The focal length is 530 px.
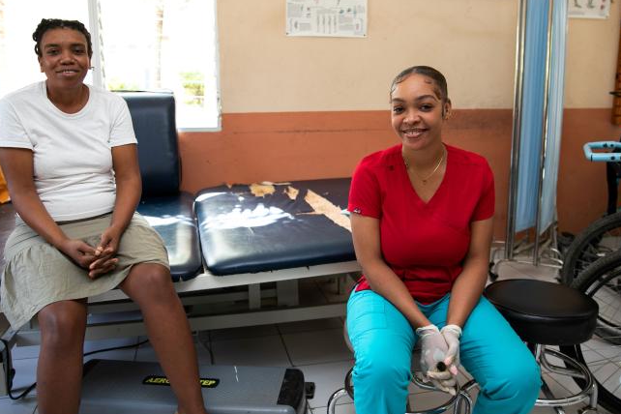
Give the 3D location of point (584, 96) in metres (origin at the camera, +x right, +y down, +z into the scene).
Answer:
(2.00, -0.81, 3.83)

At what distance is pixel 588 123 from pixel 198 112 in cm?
280

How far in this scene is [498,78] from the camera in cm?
365

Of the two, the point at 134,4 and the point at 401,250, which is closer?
the point at 401,250

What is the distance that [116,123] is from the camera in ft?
6.24

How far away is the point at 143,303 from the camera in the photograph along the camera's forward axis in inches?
66.2

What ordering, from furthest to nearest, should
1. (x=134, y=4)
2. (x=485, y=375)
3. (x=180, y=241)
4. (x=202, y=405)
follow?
(x=134, y=4) > (x=180, y=241) > (x=202, y=405) > (x=485, y=375)

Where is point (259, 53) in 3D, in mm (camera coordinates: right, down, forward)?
(-309, -936, 3221)

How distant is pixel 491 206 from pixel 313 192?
1.41 m

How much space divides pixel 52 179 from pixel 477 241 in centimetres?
140

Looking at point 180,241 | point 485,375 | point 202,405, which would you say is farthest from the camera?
point 180,241

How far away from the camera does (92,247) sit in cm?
170

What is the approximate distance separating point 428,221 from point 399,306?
26cm

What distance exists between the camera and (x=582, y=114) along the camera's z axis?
3.86 meters

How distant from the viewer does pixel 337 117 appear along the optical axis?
11.2 feet

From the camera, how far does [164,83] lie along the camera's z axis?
3.25 m

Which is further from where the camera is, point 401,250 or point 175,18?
point 175,18

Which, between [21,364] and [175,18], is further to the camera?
[175,18]

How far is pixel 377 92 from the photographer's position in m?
3.46

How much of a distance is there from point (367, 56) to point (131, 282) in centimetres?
227

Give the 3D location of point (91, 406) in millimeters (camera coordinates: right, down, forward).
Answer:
(-712, 649, 1760)

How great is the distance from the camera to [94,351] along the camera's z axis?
2364mm

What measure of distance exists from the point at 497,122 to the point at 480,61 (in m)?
0.44
